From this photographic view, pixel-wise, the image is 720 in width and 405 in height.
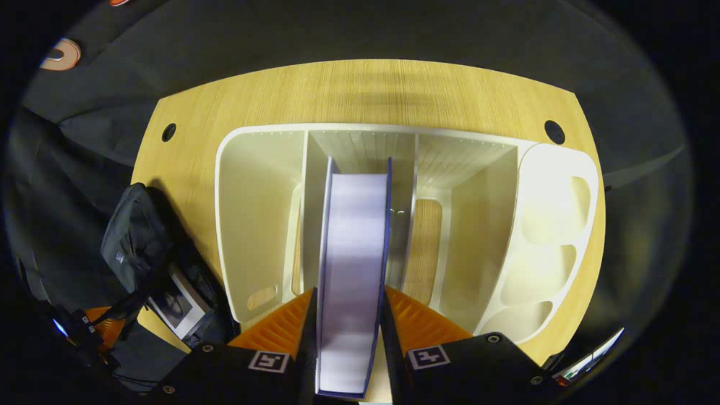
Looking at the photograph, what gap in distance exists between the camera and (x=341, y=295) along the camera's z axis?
138 mm

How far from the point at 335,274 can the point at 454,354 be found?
0.308ft

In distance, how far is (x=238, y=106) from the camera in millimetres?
401

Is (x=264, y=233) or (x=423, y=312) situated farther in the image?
(x=264, y=233)

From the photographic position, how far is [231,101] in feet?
1.335

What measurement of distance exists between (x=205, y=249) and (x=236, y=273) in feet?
0.725

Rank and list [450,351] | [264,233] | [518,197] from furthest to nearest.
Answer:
[264,233]
[518,197]
[450,351]

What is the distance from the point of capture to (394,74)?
0.362 meters

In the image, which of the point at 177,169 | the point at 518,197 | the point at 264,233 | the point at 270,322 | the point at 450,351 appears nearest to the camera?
the point at 450,351

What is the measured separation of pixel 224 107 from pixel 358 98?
0.296 m

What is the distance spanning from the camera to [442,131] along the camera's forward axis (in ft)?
0.503

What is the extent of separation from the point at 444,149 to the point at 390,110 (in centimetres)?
21.6

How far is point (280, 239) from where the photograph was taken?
0.322 m

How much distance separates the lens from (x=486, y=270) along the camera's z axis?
186 millimetres

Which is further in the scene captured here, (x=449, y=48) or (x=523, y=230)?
(x=449, y=48)

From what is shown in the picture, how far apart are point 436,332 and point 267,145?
210 millimetres

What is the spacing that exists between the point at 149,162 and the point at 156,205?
0.668 ft

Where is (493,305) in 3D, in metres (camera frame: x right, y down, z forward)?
(0.117, 0.101, 0.160)

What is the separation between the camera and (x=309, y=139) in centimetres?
17.4

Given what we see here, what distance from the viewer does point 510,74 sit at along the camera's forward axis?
13.06 inches

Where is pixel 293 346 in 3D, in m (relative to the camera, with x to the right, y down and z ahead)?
(-0.027, 0.071, 0.080)

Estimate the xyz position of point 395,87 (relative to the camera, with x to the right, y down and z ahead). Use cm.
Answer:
(6.6, -22.6, 35.9)

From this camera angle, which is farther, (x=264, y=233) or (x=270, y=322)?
(x=264, y=233)
